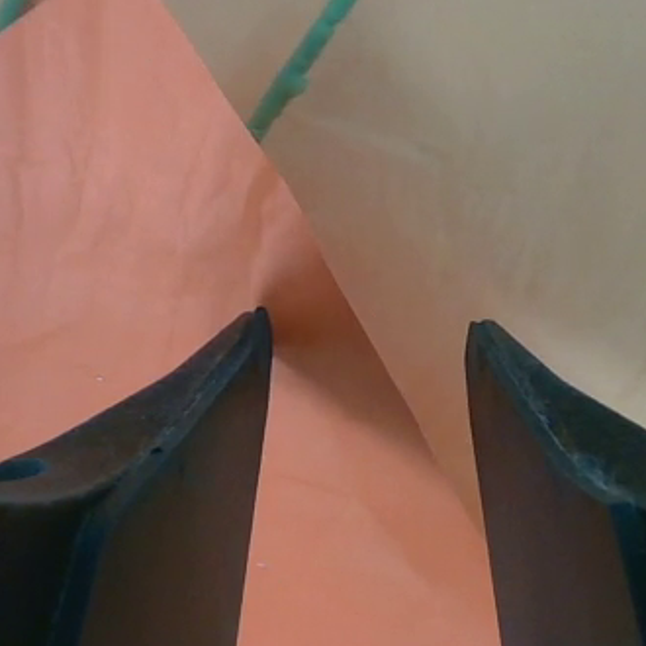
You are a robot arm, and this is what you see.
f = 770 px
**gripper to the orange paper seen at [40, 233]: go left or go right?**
left

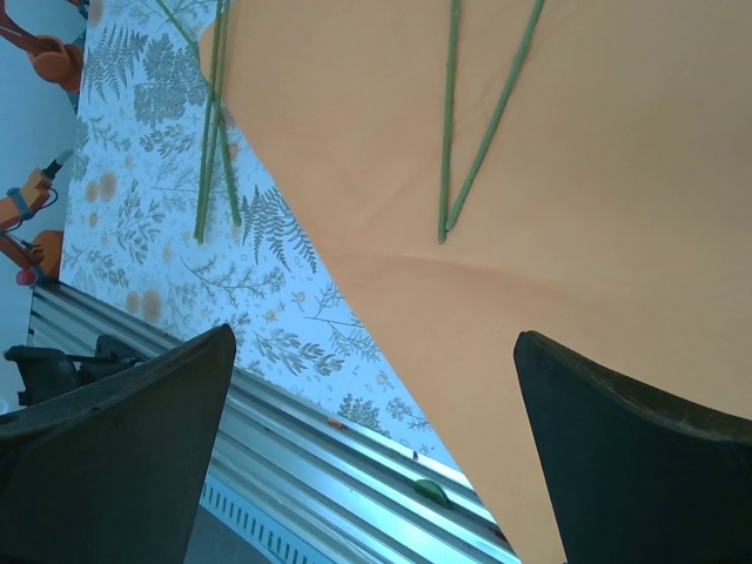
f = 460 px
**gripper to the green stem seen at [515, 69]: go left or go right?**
right

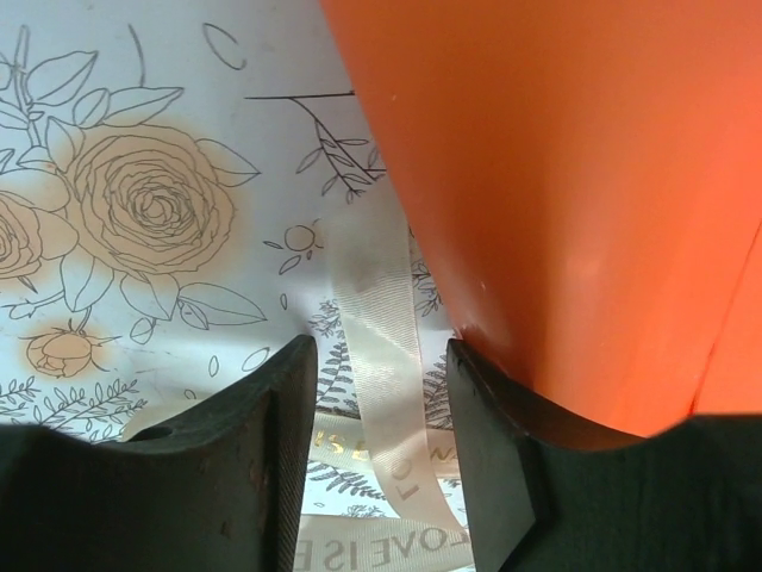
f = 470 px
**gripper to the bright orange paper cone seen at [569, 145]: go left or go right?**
right

